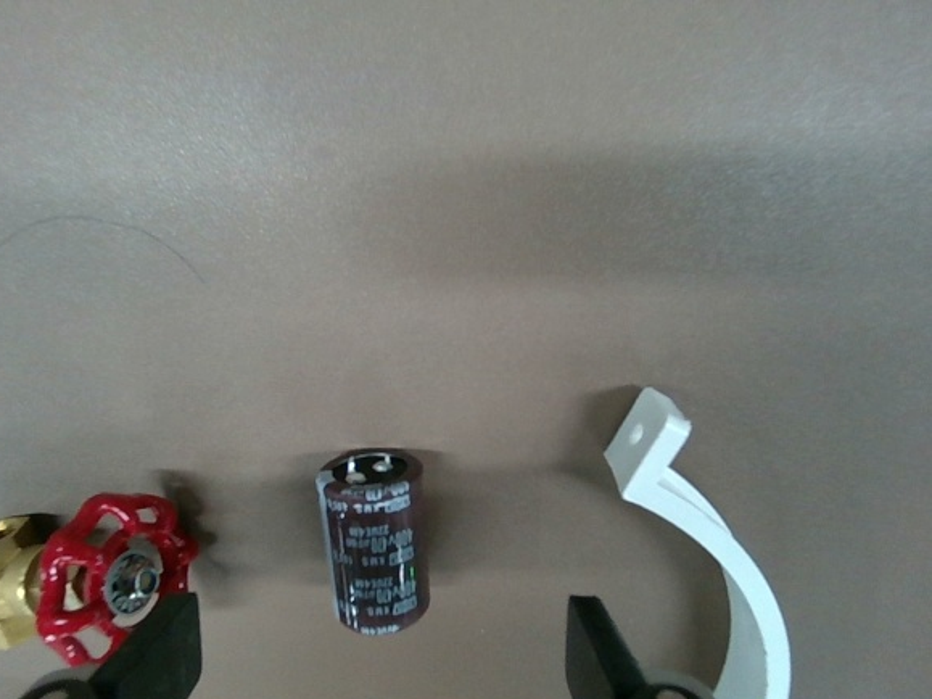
<question>With the camera turned upside down around its lens axis, which side of the dark electrolytic capacitor would the red-handled brass valve be on, left or right?</question>
<answer>right</answer>
<question>Where would you grab the red-handled brass valve, its right or left side, to pull it in toward the middle of the image?</question>
<answer>right</answer>
